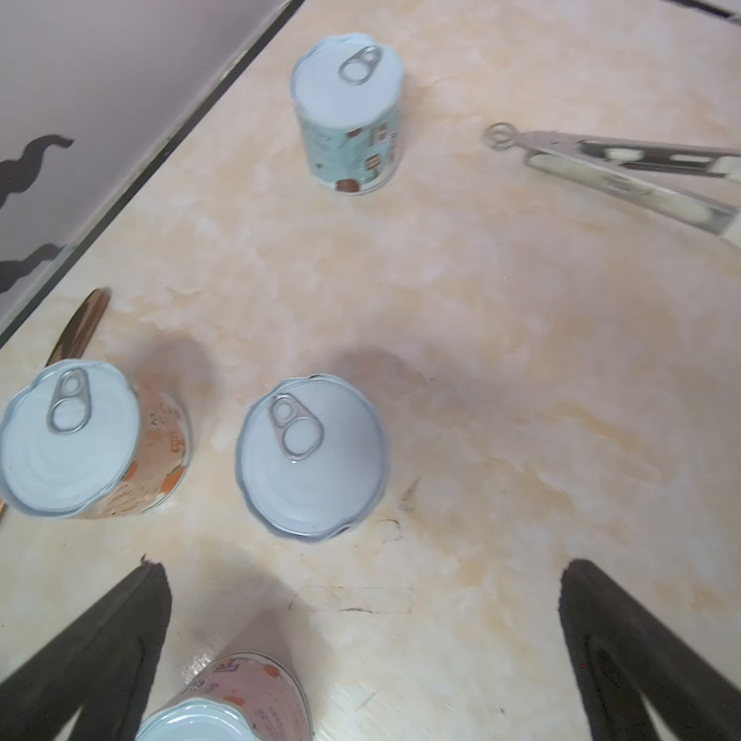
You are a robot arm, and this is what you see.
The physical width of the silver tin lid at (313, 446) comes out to 7.2 cm.
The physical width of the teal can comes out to 6.5 cm.
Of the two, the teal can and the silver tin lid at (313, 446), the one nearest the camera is the silver tin lid.
